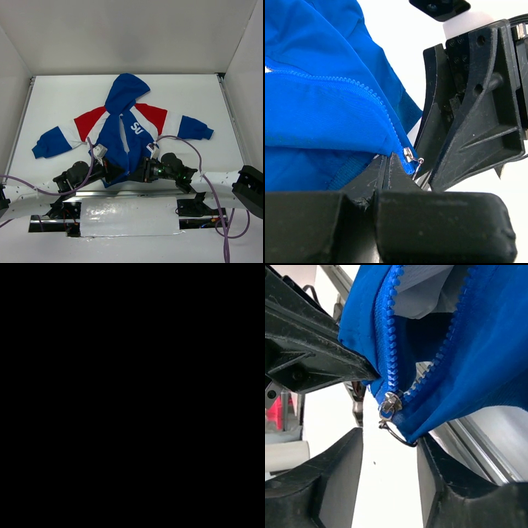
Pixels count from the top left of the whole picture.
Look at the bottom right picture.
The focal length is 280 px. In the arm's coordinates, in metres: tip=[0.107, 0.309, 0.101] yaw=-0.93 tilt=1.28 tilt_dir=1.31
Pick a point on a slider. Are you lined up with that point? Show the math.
Slider: pixel (390, 402)
Spot straight below the gripper: (504, 426)
Error right in the picture: about 0.018 m, after correcting for the viewing angle (in raw pixels, the point is left of the landing spot)
Error up in the picture: about 0.018 m
Picture right, in the arm's axes = (cos(yaw), sin(yaw)) = (cos(-0.93), sin(-0.93)) = (0.598, -0.802)
Picture up, in the arm's axes = (-sin(yaw), cos(yaw)) = (0.802, 0.598)
Move = error right * picture right + error up * picture up = 0.018 * (0.598, -0.802) + 0.018 * (0.802, 0.598) = (0.025, -0.004) m
Goal = tip + move = (0.107, 0.309) + (0.025, -0.004) = (0.132, 0.305) m
Distance to move = sqrt(0.025^2 + (-0.004)^2) = 0.025 m
Lined up (within 0.02 m)? 0.025 >= 0.02, so no
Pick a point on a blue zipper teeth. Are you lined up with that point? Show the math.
Blue zipper teeth: pixel (393, 338)
Spot straight below the gripper: (504, 426)
Error right in the picture: about 0.025 m, after correcting for the viewing angle (in raw pixels, the point is left of the landing spot)
Error up in the picture: about 0.046 m
Picture right, in the arm's axes = (cos(yaw), sin(yaw)) = (cos(-0.93), sin(-0.93)) = (0.598, -0.802)
Picture up, in the arm's axes = (-sin(yaw), cos(yaw)) = (0.802, 0.598)
Move = error right * picture right + error up * picture up = 0.025 * (0.598, -0.802) + 0.046 * (0.802, 0.598) = (0.052, 0.007) m
Goal = tip + move = (0.107, 0.309) + (0.052, 0.007) = (0.159, 0.316) m
Distance to move = sqrt(0.052^2 + 0.007^2) = 0.052 m
Lined up (within 0.02 m)? 0.052 >= 0.02, so no
